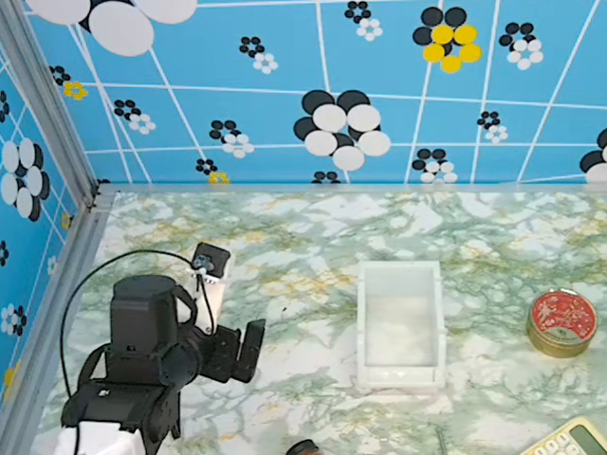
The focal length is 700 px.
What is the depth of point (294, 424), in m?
0.952
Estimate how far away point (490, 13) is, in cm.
101.6
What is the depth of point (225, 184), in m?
1.274
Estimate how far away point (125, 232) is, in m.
1.173
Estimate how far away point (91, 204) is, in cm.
123.3
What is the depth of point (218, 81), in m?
1.107
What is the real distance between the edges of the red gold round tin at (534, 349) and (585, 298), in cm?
11.0
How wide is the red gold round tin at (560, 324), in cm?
10.0
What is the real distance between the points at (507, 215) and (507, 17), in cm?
33.1
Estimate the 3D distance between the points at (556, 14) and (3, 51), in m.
0.802
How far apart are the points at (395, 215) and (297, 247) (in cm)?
17.6
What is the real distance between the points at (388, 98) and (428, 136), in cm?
10.5
